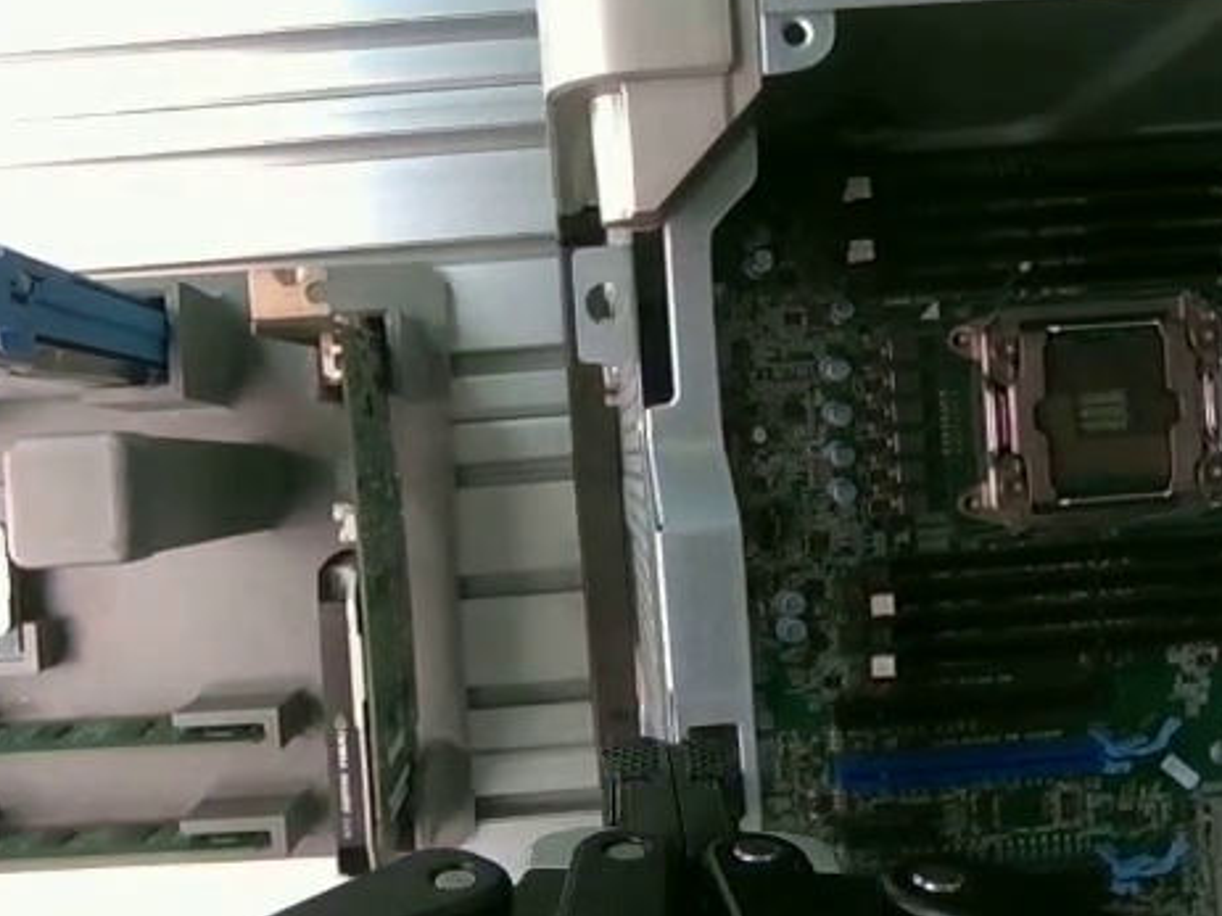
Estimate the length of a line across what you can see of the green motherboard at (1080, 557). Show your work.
Real size: about 25.1 cm
Endpoints: (1080, 149), (1080, 877)
Size in the image = 877 - 149 = 728 px
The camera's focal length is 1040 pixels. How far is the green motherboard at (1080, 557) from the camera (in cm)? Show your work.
Depth = focal length * real size / size in the image = 1040 * 25.1 / 728 = 35.9 cm
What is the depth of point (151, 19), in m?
0.369
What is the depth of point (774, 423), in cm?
35.5
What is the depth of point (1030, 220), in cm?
35.4
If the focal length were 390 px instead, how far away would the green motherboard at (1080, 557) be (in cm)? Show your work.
Depth = focal length * real size / size in the image = 390 * 25.1 / 728 = 13.4 cm
